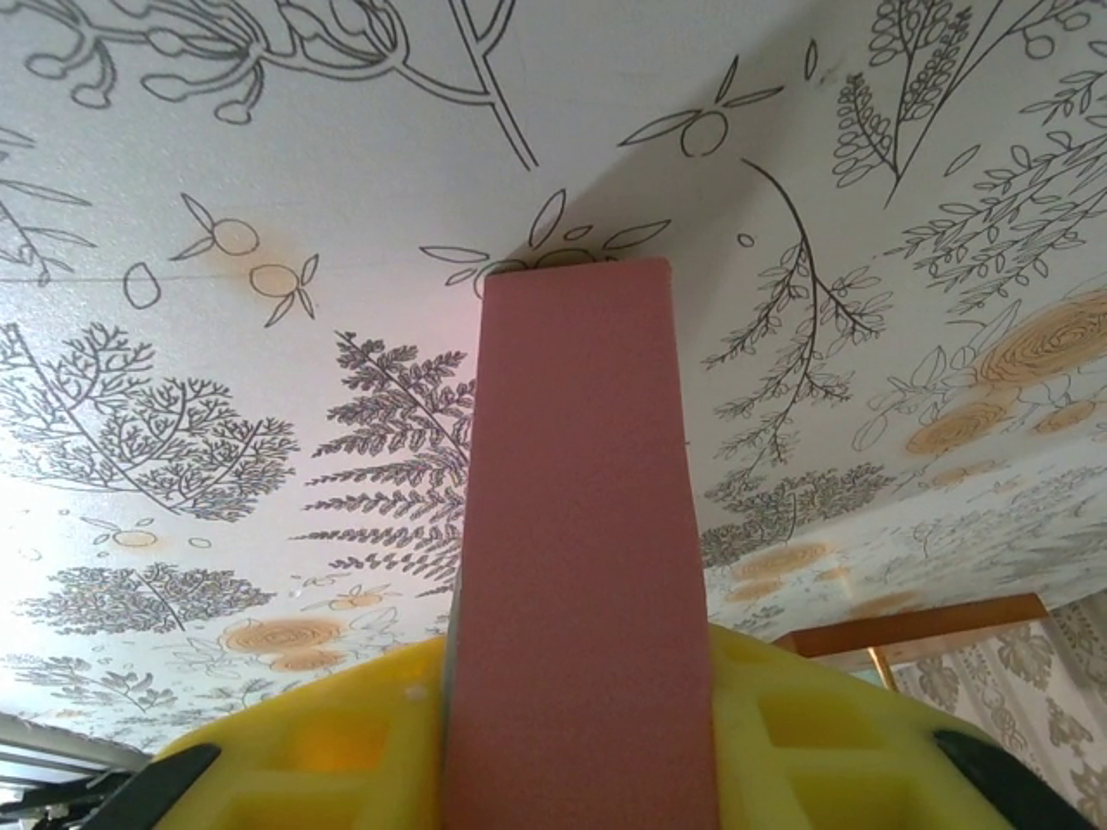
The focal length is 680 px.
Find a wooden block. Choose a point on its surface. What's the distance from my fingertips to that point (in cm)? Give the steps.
Where the fingertips would meet: pixel (572, 662), depth ≈ 9.4 cm
Wooden block: pixel (578, 730), depth ≈ 6.9 cm
Ahead = object depth - fingertip depth = 6.9 - 9.4 = -2.5 cm
Right of the fingertips ≈ 0.0 cm
Down from the fingertips ≈ -0.2 cm
Straight-line distance = sqrt(ahead^2 + right^2 + down^2) = sqrt((-2.5)^2 + 0.0^2 + (-0.2)^2) = 2.5 cm
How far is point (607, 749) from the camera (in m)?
0.068
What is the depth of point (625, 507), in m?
0.080
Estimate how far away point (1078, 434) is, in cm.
21.8
